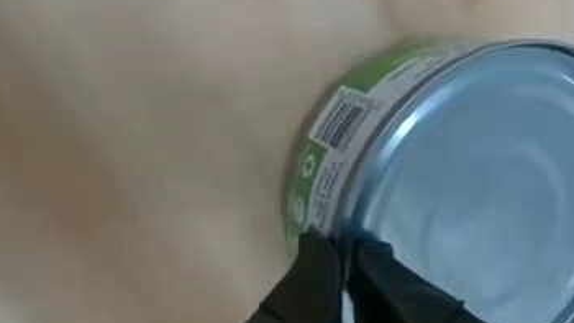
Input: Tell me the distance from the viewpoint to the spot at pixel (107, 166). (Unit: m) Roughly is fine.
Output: approx. 0.13 meters
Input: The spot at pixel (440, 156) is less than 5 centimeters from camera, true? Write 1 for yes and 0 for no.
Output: 0
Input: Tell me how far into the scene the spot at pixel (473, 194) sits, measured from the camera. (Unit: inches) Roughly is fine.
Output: approx. 5 inches
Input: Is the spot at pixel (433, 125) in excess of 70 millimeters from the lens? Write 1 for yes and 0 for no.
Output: 1
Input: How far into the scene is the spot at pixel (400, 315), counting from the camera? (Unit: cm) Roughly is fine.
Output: approx. 7 centimeters
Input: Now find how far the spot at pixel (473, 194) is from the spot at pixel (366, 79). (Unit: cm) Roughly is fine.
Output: approx. 4 centimeters
